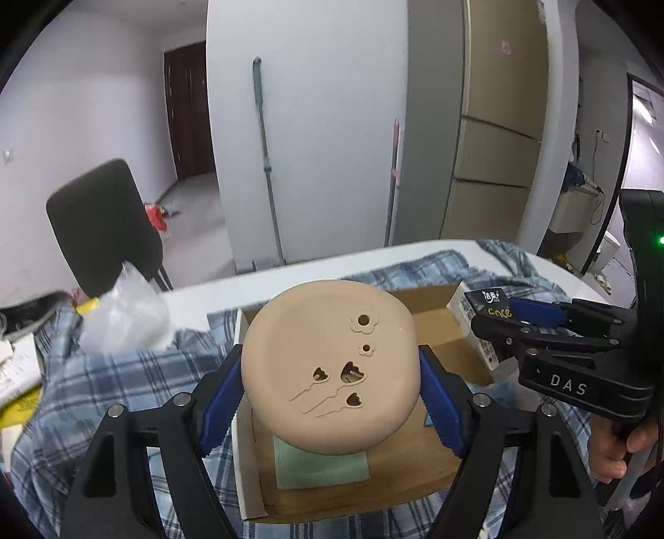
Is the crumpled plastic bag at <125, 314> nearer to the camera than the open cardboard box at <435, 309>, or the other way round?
crumpled plastic bag

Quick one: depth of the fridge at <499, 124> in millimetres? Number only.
694

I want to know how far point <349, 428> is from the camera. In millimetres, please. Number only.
79

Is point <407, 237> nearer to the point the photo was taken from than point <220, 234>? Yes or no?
yes

